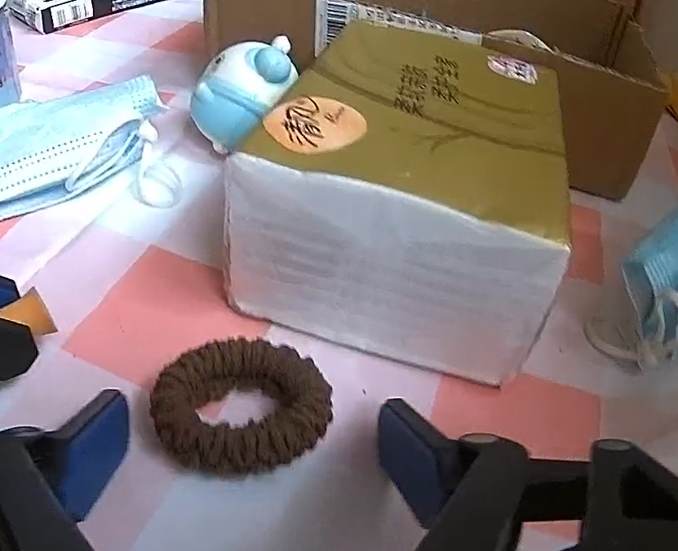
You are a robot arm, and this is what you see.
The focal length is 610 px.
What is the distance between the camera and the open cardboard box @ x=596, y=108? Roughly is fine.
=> About 0.25 metres.
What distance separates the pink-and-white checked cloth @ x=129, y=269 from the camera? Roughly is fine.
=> About 0.20 metres.
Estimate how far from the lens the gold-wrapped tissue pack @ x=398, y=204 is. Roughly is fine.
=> About 0.15 metres.
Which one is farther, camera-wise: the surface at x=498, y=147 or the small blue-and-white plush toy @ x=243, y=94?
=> The small blue-and-white plush toy @ x=243, y=94.
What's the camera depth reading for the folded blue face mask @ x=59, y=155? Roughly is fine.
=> About 0.21 metres.
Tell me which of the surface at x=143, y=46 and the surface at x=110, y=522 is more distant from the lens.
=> The surface at x=143, y=46.
